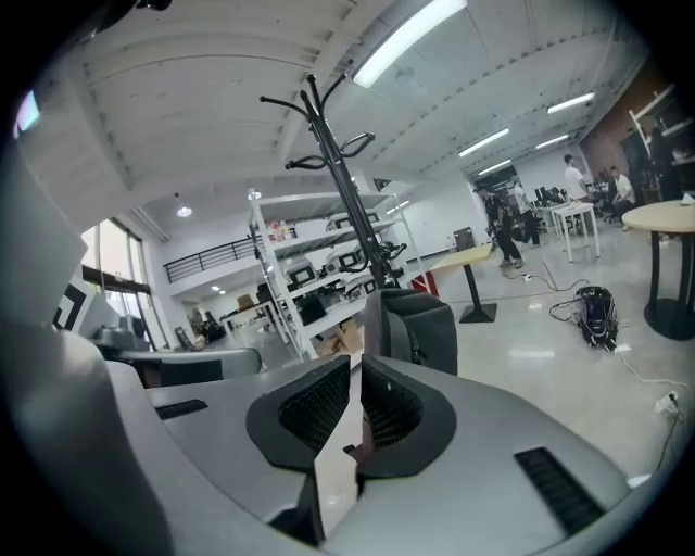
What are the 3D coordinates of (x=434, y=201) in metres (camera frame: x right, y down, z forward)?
(2.545, -2.364, 4.539)

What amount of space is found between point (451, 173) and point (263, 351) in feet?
21.336

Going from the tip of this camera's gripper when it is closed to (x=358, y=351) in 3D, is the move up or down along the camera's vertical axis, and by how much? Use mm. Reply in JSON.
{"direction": "down", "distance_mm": 723}

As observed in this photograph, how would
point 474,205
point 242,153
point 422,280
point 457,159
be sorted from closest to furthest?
1. point 242,153
2. point 422,280
3. point 457,159
4. point 474,205

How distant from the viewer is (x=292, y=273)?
1.497 metres

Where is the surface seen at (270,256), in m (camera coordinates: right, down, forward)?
(-0.645, -0.160, 1.200)

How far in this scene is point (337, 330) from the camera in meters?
1.756

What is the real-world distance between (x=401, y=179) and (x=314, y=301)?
139.24 inches

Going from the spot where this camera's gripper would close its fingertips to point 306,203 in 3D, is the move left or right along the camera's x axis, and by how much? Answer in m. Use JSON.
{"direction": "left", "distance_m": 0.472}

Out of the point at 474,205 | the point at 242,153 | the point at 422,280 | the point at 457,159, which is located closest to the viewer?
the point at 242,153

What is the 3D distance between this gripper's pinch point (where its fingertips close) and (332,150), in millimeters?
527

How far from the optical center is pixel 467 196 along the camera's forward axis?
13.124 feet

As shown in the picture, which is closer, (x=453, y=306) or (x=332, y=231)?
(x=332, y=231)

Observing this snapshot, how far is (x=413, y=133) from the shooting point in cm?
219.6

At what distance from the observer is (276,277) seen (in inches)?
47.72

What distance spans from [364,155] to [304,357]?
3.389m

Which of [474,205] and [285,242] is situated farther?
[474,205]

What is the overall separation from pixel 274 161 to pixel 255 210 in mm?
1182

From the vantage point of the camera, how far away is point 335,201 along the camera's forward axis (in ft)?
5.912

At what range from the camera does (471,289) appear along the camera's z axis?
1.572m

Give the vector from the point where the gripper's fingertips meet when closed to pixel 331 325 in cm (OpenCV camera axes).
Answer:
(-18.3, 37.4, 130.4)

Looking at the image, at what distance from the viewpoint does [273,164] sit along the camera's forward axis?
1775 mm

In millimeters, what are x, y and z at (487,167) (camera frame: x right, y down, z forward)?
(4287, -3512, 3782)

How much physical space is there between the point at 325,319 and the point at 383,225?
55.52 inches

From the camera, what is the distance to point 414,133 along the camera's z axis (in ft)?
7.206

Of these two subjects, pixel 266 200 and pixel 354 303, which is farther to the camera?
pixel 354 303

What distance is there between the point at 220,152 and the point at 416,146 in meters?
3.320
